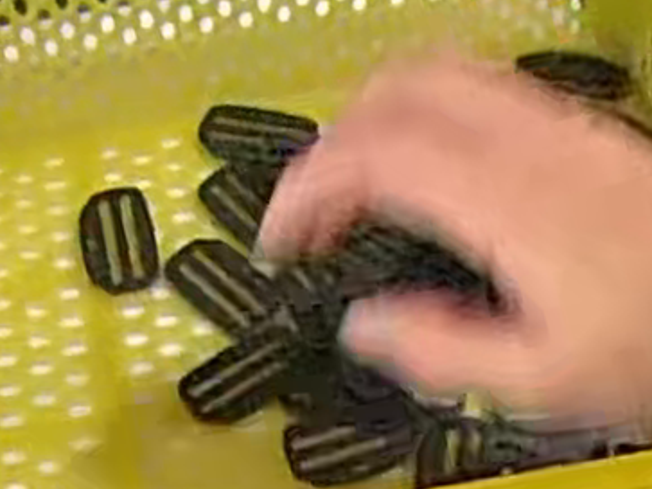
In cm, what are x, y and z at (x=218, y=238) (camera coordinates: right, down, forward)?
(-4.1, -0.2, 51.8)

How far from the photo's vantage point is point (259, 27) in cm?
53.4

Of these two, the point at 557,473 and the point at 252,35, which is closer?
the point at 557,473

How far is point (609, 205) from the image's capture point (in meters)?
0.324

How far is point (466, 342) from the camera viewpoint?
0.325 m

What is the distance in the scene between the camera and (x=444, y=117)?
13.05 inches

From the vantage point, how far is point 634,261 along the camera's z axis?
1.042ft

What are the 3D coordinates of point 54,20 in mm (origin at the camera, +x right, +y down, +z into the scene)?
(-101, -83, 512)

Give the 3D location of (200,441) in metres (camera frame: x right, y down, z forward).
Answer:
(-0.043, 0.068, 0.470)

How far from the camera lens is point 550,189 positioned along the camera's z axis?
326 mm

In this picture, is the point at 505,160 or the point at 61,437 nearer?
the point at 505,160

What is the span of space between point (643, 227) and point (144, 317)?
22.8 centimetres

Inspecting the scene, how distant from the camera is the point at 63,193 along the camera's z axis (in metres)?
0.530

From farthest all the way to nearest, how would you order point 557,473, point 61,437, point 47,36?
1. point 47,36
2. point 61,437
3. point 557,473

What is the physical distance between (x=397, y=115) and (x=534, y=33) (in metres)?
0.248

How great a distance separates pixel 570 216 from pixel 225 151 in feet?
0.776

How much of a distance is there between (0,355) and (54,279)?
0.036m

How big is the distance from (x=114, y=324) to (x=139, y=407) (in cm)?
3.6

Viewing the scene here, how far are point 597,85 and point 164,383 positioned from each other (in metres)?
0.211

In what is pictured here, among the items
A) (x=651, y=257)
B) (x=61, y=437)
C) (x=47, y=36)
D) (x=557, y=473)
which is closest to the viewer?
(x=651, y=257)

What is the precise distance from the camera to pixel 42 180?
0.535m

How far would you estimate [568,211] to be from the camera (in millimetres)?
323

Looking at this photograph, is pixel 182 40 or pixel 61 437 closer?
pixel 61 437
